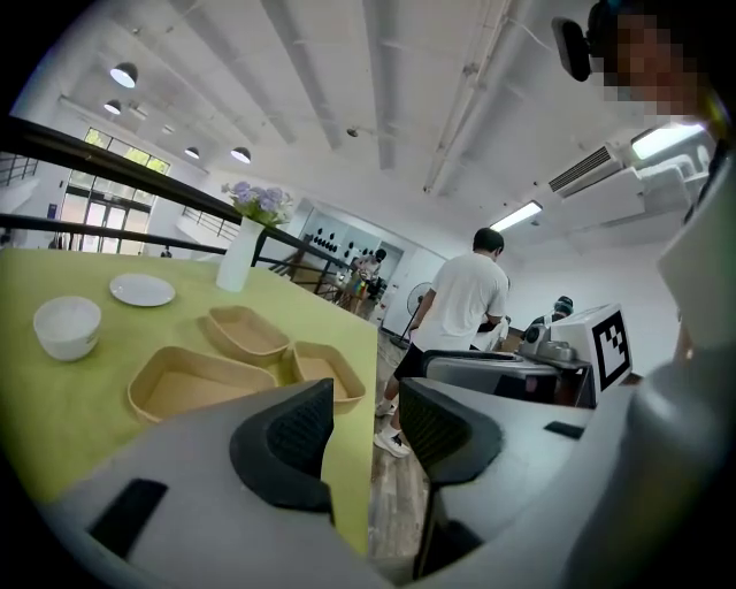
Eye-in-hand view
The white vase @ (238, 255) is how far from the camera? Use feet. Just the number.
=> 1.5
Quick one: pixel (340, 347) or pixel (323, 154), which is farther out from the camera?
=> pixel (323, 154)
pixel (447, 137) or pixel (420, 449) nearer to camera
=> pixel (420, 449)
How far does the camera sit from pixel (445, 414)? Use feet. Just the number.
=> 0.2
